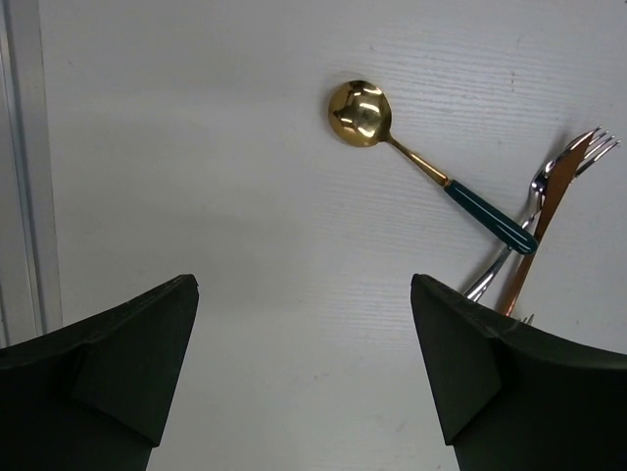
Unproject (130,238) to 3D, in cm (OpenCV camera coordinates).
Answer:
(-13.3, -0.2, 27.3)

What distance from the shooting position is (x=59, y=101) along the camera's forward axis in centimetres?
24.3

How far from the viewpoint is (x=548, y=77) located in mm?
262

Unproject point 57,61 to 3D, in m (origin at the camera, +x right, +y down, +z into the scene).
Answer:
(-0.161, -0.112, 0.236)

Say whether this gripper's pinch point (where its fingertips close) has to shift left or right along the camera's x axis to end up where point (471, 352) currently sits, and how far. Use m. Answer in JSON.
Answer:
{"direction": "right", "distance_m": 0.043}

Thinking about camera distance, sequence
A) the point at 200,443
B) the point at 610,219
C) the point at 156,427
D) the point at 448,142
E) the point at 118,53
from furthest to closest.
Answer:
the point at 200,443
the point at 610,219
the point at 448,142
the point at 118,53
the point at 156,427

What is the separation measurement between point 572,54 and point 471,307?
0.251 metres

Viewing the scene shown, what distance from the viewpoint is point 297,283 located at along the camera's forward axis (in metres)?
0.293

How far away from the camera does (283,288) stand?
0.293 meters

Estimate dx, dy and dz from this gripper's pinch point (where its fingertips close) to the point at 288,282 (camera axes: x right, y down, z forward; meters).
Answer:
(-0.015, 0.015, 0.142)

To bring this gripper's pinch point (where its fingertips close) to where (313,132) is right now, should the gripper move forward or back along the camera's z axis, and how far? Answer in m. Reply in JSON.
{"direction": "forward", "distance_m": 0.111}

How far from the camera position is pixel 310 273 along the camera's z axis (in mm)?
291

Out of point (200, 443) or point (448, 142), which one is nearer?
point (448, 142)

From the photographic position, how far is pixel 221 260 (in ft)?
0.928

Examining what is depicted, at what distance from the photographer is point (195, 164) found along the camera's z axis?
10.28 inches

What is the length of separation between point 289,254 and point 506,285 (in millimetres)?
177

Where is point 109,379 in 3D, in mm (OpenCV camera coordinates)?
(-48, 32, 87)

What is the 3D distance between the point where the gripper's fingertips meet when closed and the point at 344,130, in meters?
0.141

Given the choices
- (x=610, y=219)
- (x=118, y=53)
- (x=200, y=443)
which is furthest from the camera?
(x=200, y=443)

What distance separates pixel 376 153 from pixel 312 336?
0.150 m

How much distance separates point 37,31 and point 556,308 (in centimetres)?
42.8

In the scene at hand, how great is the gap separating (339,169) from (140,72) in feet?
0.469

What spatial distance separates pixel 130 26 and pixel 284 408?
0.303m

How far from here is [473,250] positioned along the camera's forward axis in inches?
11.66

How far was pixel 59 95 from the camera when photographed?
0.242m

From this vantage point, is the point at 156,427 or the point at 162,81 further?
the point at 162,81
